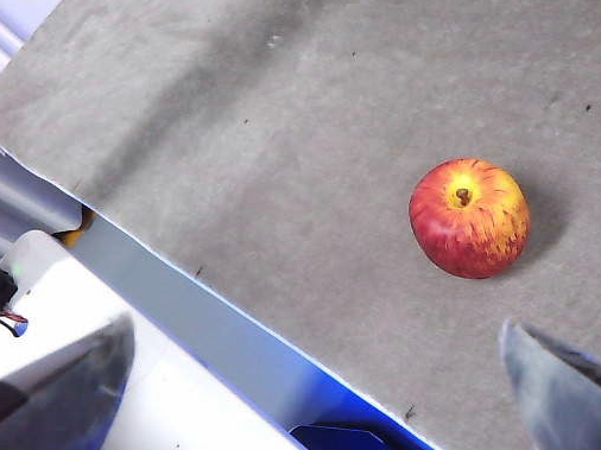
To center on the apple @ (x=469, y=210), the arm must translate right.
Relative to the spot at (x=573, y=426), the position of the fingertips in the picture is higher.
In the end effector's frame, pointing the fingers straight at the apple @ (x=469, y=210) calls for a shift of 8.7 centimetres to the right and 3.0 centimetres down.
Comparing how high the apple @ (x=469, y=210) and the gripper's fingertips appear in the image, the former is higher.
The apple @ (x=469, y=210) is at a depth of 31.2 centimetres.
